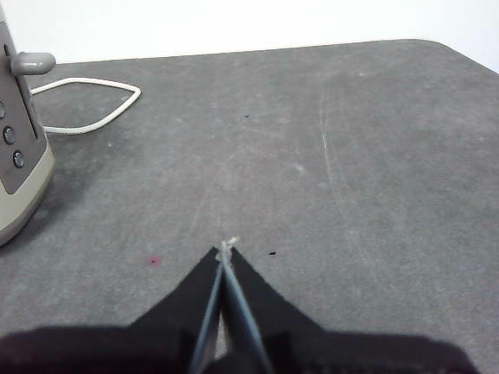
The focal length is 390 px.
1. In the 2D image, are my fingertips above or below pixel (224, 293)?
above
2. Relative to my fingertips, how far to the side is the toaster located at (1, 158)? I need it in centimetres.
16.5 to the left
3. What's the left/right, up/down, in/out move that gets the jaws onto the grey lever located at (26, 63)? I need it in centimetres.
15.2 to the left, 4.7 up, 19.1 forward
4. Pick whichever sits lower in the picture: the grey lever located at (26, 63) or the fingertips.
the fingertips
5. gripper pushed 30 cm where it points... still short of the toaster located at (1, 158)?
nope
